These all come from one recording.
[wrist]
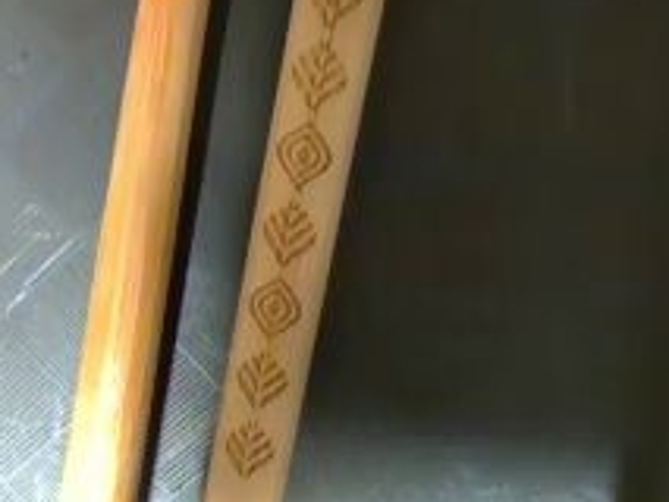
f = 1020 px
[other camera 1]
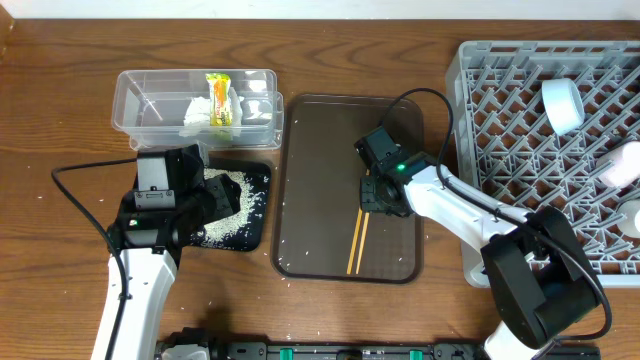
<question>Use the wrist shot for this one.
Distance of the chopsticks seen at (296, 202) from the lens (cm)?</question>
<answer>about 9.9 cm</answer>
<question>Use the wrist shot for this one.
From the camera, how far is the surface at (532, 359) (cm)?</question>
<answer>about 10.0 cm</answer>
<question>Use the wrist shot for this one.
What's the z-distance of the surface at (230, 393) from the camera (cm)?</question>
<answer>about 10.3 cm</answer>
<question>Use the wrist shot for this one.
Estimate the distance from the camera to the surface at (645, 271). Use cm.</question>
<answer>about 9.7 cm</answer>
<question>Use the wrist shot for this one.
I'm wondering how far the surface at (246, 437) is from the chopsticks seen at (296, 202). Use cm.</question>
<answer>about 2.5 cm</answer>
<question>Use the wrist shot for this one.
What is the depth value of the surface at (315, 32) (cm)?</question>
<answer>about 9.5 cm</answer>
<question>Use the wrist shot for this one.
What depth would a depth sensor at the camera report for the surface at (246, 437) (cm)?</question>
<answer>about 10.4 cm</answer>
